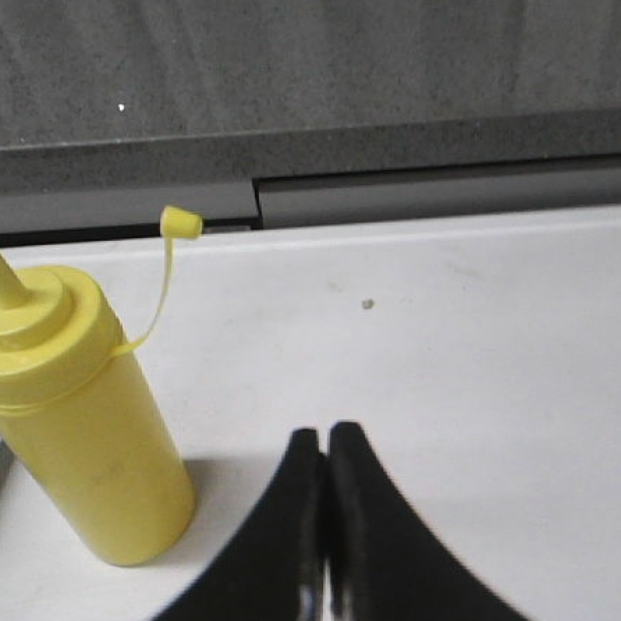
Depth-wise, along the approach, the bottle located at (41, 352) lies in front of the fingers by 0.130 m.
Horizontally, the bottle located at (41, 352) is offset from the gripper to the left.
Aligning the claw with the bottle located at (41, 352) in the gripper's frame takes 0.107 m to the left and 0.039 m down.
